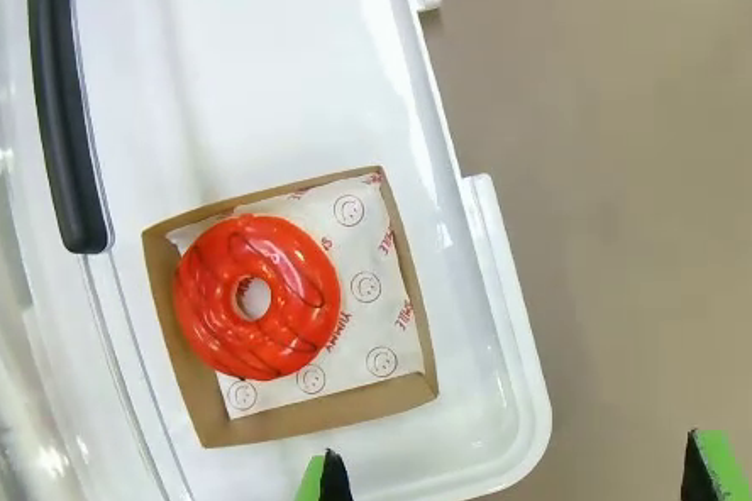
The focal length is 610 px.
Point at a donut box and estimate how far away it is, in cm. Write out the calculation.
Location: (221, 427)
Opposite edges: (261, 192), (321, 430)
Size in the image = √((321 - 261)² + (430 - 192)²) = 245 px
Real size ≈ 13.8 cm
Depth = focal length · real size / size in the image = 610 · 13.8 / 245 = 34.4 cm
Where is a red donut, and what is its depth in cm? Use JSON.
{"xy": [244, 249], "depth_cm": 31.0}
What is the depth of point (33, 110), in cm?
32.4
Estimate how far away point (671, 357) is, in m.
0.379
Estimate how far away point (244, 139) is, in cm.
33.8
